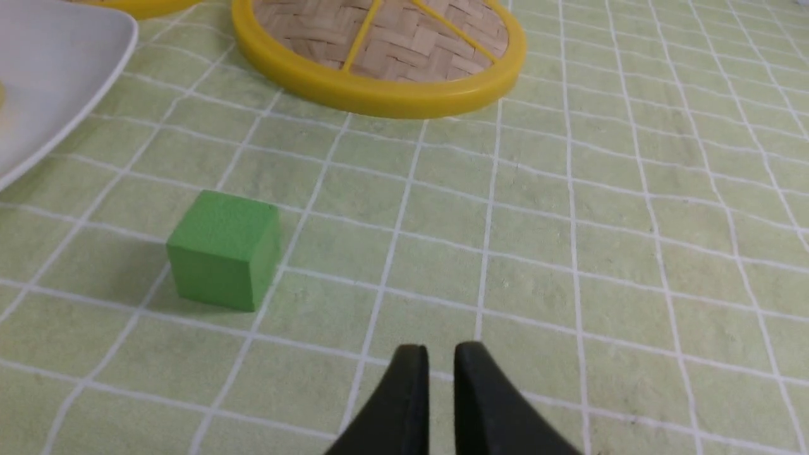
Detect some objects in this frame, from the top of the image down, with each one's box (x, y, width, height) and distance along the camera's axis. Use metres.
white plate: [0, 0, 138, 190]; 0.347 m
yellow woven basket: [233, 0, 293, 118]; 0.385 m
green cube: [167, 190, 114, 121]; 0.231 m

